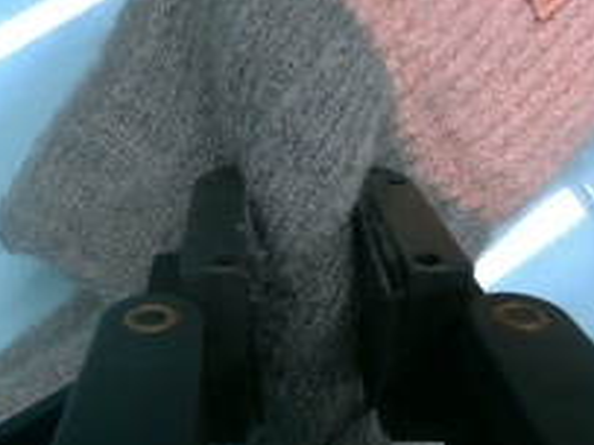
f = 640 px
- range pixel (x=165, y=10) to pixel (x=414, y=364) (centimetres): 6.8
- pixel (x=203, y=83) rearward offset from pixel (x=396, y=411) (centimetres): 2.2
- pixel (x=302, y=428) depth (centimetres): 8.9
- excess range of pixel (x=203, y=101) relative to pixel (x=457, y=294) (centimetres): 2.6
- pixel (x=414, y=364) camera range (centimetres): 8.0
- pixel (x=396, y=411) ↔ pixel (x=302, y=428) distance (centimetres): 1.4
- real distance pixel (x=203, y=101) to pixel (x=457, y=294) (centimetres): 5.3
